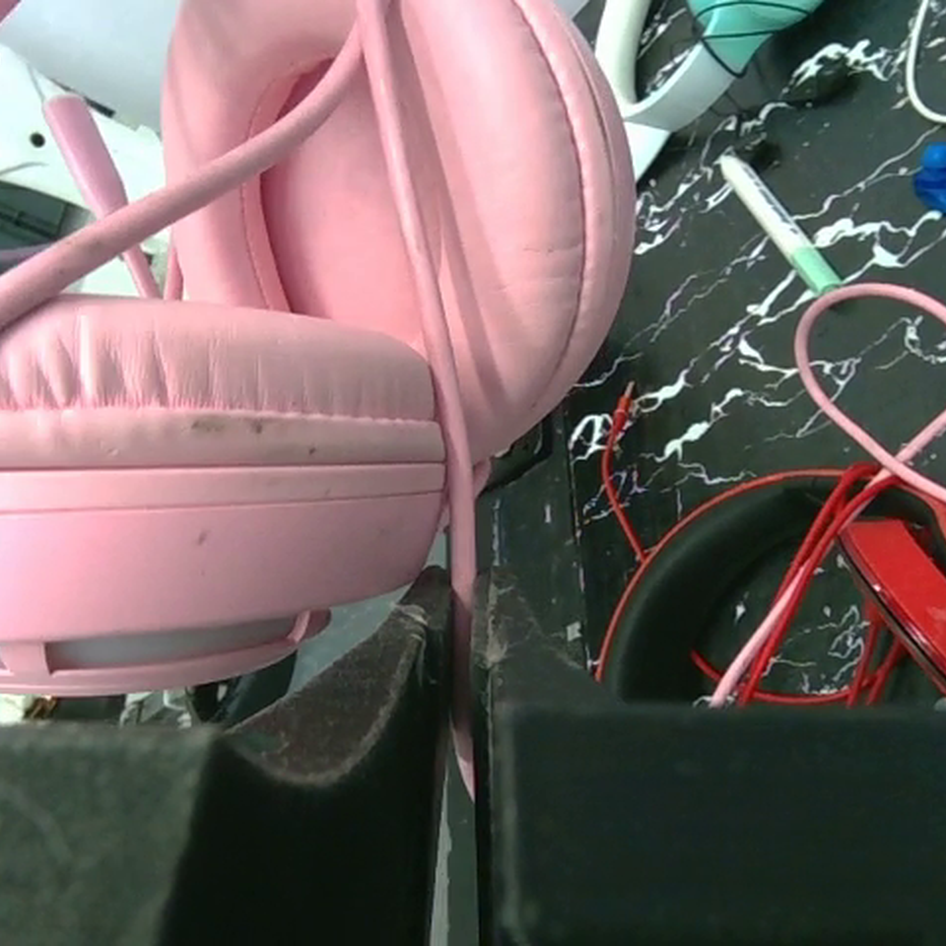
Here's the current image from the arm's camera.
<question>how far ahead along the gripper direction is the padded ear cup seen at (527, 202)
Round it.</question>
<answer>Approximately 0.04 m</answer>
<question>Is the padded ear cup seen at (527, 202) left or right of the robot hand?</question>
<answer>Right</answer>
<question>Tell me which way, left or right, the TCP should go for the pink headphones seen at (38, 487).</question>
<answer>Left</answer>
